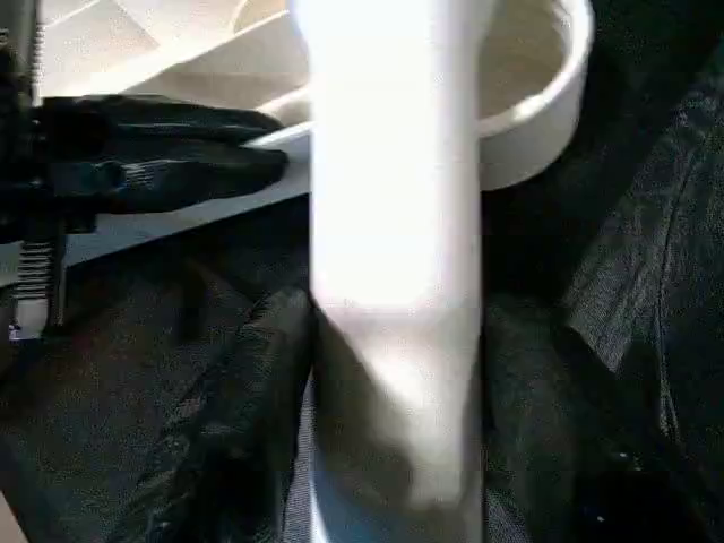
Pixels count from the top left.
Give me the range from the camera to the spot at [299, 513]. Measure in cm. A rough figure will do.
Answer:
13 centimetres.
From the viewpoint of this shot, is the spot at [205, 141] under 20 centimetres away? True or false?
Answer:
True.
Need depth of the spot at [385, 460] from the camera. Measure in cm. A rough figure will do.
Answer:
9 centimetres.
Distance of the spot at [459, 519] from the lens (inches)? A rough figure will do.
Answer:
4 inches.
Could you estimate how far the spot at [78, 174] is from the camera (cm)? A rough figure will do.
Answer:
13 centimetres.
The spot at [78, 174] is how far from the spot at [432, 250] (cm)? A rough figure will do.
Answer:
10 centimetres.
